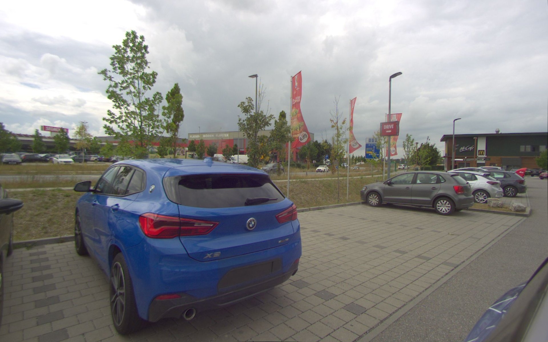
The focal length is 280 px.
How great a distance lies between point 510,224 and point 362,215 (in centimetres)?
387

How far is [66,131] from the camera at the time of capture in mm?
49503

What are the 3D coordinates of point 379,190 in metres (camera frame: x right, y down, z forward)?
(4.30, 0.85, 11.20)

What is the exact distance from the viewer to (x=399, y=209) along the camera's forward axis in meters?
10.2

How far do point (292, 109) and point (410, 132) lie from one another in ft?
59.5

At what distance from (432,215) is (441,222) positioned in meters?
0.99

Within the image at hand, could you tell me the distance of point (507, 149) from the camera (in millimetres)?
67589

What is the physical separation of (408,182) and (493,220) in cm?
271

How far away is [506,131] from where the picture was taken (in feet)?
217

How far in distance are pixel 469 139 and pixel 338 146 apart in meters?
69.6

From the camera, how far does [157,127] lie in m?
10.2

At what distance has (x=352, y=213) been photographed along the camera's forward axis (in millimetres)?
9234

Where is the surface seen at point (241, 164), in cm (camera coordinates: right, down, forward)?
(-32, -3, 311)

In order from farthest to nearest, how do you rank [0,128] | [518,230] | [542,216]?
[0,128]
[542,216]
[518,230]

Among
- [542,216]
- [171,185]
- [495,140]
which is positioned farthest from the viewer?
[495,140]

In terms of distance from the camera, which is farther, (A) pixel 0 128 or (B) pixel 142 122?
(A) pixel 0 128

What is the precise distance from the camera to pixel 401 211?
985cm

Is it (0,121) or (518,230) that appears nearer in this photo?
(518,230)

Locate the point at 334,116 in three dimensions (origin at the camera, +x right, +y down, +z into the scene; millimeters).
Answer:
(4340, -3272, 19003)

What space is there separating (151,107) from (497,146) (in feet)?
274

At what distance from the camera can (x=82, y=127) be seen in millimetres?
32808

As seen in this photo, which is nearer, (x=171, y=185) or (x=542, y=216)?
(x=171, y=185)

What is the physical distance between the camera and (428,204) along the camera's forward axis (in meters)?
9.83
